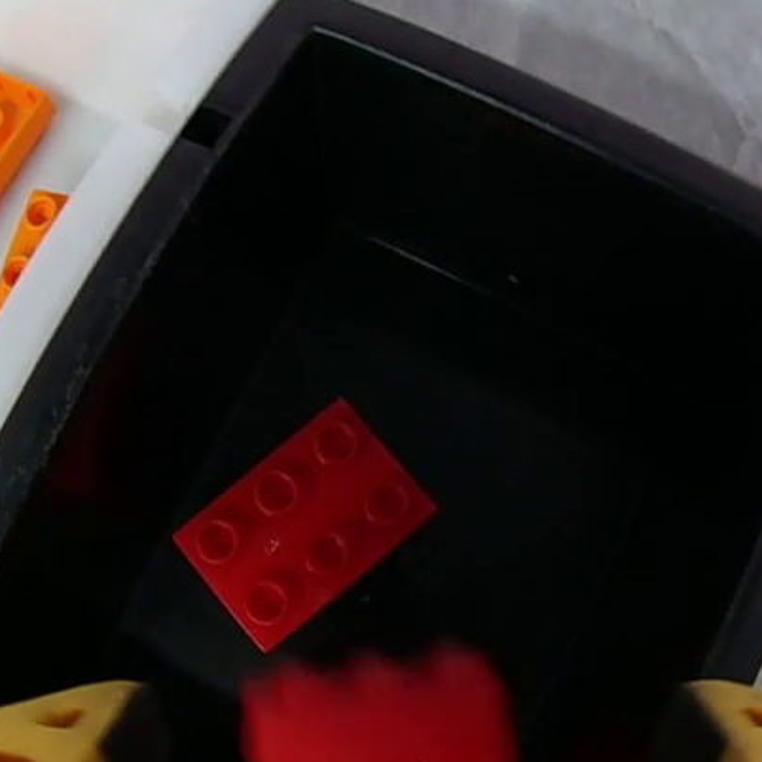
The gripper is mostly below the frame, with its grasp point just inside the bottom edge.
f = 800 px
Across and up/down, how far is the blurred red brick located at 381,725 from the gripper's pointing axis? left 0.7 centimetres; down 4.7 centimetres
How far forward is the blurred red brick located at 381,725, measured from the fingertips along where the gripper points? 3.2 centimetres
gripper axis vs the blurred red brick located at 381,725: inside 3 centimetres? nope
